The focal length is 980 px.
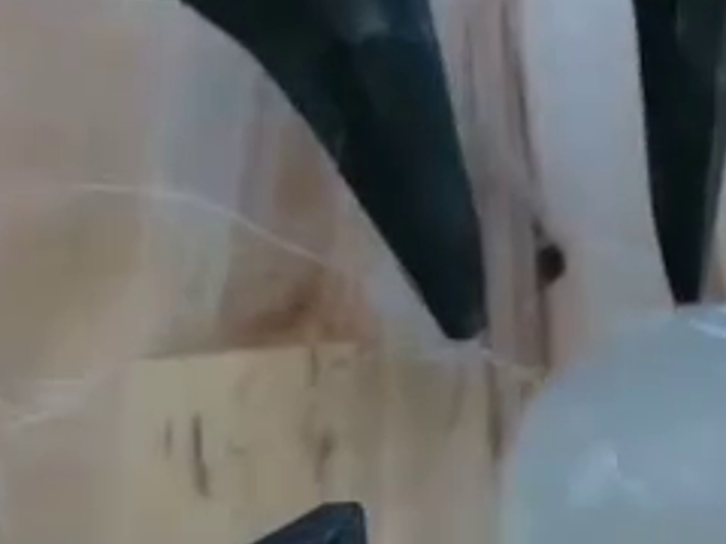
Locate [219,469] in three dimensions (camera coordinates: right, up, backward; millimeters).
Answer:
(-25, -36, -181)

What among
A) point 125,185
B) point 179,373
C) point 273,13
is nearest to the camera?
point 273,13

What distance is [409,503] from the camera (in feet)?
0.558

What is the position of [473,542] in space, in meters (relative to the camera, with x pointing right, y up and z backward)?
(0.019, -0.047, -0.165)

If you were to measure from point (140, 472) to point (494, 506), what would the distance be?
65 millimetres

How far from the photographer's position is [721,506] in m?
0.107

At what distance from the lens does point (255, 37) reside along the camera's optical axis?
0.161 meters

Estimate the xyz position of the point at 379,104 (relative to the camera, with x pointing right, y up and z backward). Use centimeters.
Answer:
(0.3, 2.7, -16.5)

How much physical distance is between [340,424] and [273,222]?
0.157ft

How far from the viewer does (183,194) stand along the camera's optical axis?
0.215 meters

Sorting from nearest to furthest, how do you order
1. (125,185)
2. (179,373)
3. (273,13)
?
1. (273,13)
2. (179,373)
3. (125,185)

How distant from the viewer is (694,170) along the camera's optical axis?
0.145 meters

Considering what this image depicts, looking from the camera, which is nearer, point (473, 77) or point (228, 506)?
point (228, 506)

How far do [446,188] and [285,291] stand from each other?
4.2 centimetres

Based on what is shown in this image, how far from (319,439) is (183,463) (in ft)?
0.082

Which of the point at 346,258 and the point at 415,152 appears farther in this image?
the point at 346,258

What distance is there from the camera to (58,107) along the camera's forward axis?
235 mm

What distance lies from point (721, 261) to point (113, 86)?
139 millimetres

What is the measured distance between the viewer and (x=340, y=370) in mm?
186

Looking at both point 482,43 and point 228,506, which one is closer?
point 228,506

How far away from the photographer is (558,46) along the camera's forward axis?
21.8cm

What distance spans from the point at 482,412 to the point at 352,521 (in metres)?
0.078

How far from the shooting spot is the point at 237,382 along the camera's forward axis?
0.189 metres
